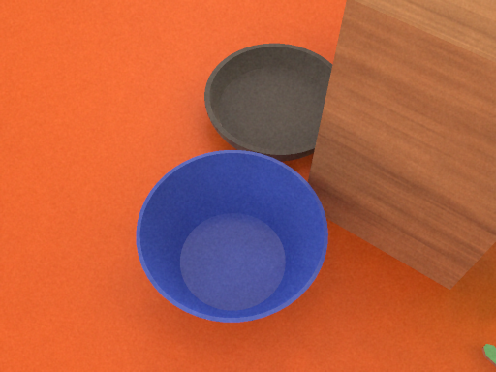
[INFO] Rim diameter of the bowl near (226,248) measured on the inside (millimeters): 80
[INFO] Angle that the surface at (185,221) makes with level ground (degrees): 64
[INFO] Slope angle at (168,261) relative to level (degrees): 64
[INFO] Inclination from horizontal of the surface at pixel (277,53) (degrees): 74
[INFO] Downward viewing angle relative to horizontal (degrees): 58
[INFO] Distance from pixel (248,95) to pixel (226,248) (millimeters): 105
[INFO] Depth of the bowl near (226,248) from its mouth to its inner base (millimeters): 34
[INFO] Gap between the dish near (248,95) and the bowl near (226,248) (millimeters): 26
